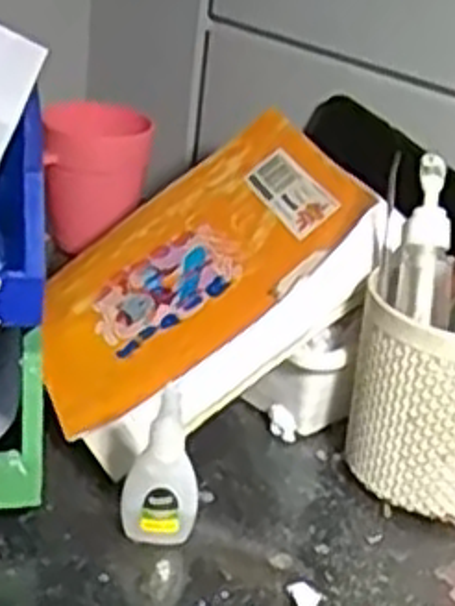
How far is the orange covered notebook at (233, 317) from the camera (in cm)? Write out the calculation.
Edges: (62, 435), (374, 192)
Real size ≈ 22.7 cm
Size in pixels = sqrt((374 - 62)^2 + (435 - 192)^2) = 395 px
Focal length ≈ 1080 px
Depth = focal length * real size / size in pixels = 1080 * 22.7 / 395 = 62.1 cm
